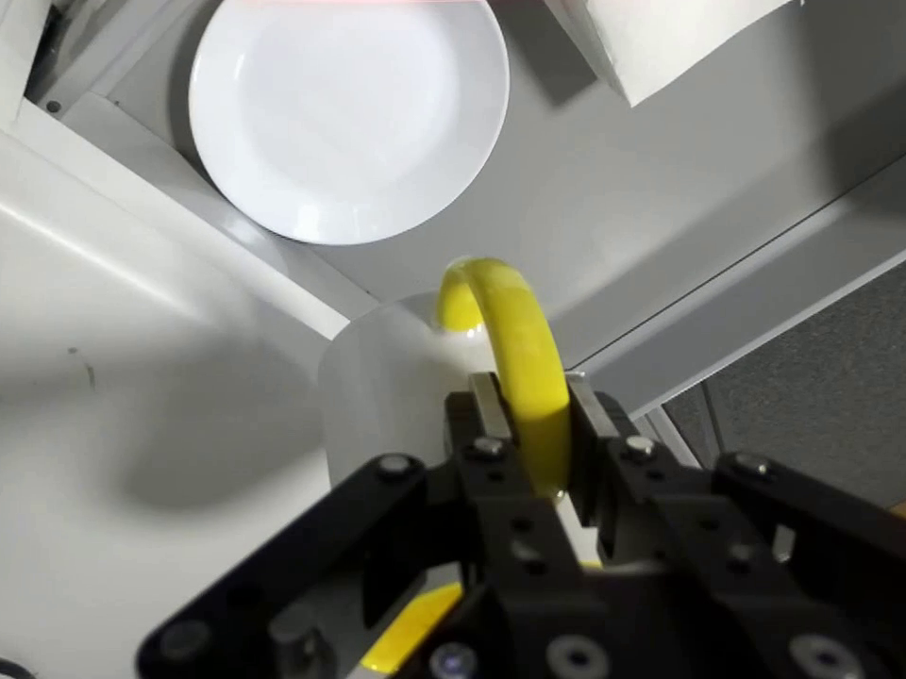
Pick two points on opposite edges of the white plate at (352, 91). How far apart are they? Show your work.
True size ≈ 18.7 cm
Edge pixels: (191, 122), (501, 122)
Apparent size = 501 − 191 = 310 px
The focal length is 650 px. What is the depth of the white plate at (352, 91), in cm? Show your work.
Distance from the camera = focal length × true size / apparent size = 650 × 18.7 / 310 = 39.2 cm
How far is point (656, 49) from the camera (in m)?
0.36
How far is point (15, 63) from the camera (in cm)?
25.6
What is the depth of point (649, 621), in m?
0.09
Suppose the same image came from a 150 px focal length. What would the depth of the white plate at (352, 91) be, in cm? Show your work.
Distance from the camera = focal length × true size / apparent size = 150 × 18.7 / 310 = 9.0 cm
